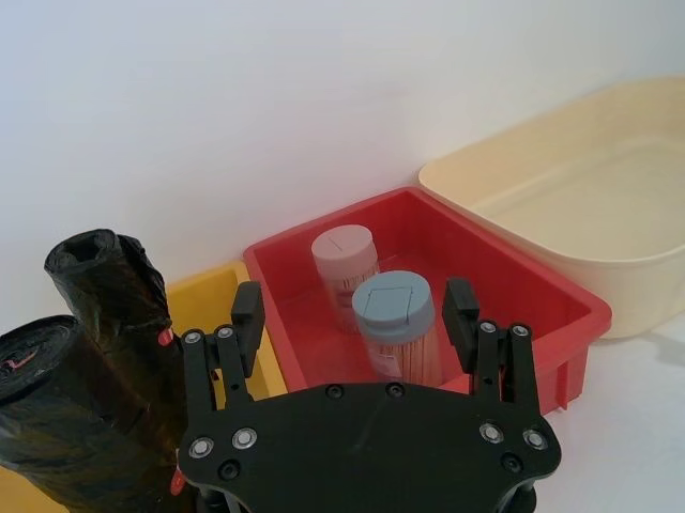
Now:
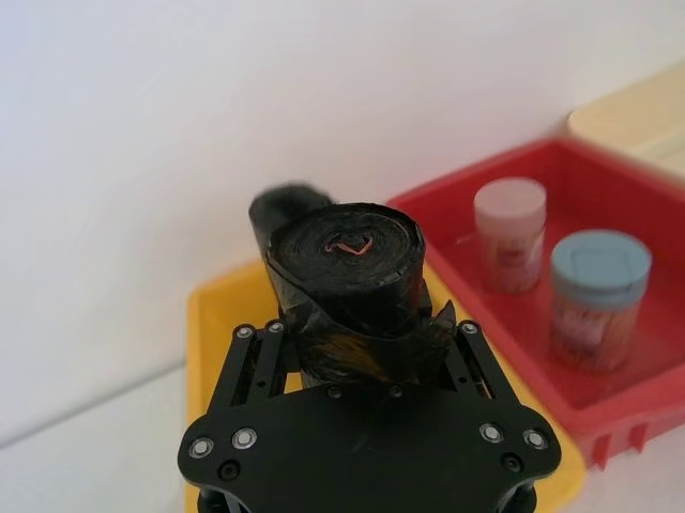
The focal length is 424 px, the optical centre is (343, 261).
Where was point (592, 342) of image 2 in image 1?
[395, 375]
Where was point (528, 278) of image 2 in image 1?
hidden
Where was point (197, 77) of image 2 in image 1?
[34, 136]
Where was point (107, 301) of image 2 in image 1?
out of view
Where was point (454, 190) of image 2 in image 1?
[311, 237]
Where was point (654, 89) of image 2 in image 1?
[499, 143]
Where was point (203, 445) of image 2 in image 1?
on the gripper
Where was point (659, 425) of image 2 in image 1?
hidden
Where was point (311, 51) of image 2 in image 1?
[151, 113]
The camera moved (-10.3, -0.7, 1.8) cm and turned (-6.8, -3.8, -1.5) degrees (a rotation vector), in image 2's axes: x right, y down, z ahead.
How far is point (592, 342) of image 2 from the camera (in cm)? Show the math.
Same point in image 1: (395, 375)
Lens distortion: small
Without the rotation = (395, 375) rotated by (6.8, 3.8, 1.5) degrees = (420, 325)
Disparity in x = 420 − 592 = -172 px
Pixels from centre = 420 − 343 = 77 px
Depth = (focal length × move right − pixels from centre × move ahead) ÷ disparity = (424 × (-10.3) − 77 × 1.8) ÷ (-172) = (-4367.2 − 138.6) ÷ (-172) = -4505.8 ÷ (-172) = 26.2 cm
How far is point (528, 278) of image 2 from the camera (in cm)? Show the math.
Same point in image 1: hidden, so can't triangulate
Estimated depth ≈ 33.9 cm
